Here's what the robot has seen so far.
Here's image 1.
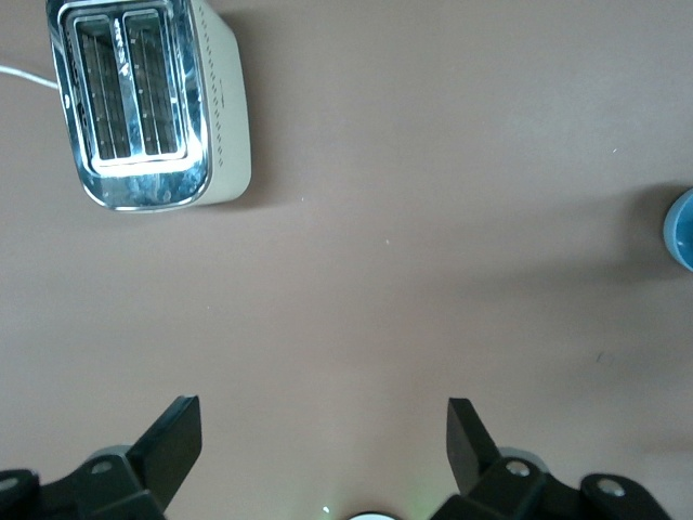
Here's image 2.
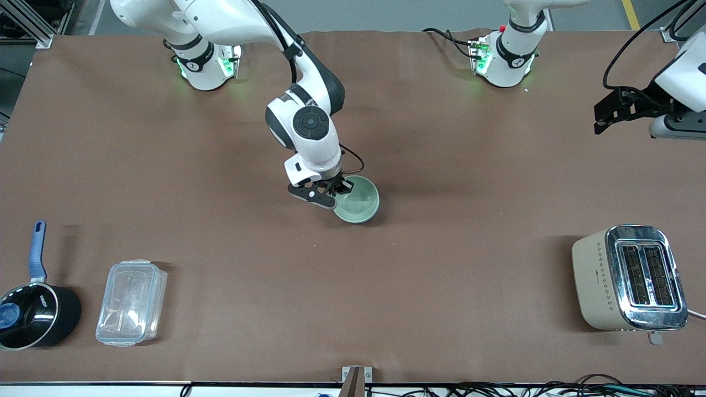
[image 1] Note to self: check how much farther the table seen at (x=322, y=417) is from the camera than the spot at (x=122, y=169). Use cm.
22.3 cm behind.
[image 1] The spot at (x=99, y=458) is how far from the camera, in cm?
Roughly 10.7 cm from the viewpoint.
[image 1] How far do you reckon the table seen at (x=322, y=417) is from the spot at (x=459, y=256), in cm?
Looks like 34.2 cm.
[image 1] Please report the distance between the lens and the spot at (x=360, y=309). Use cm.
It's 65.1 cm away.
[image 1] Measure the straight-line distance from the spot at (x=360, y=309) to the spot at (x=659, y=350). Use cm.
About 46.5 cm, straight-line.
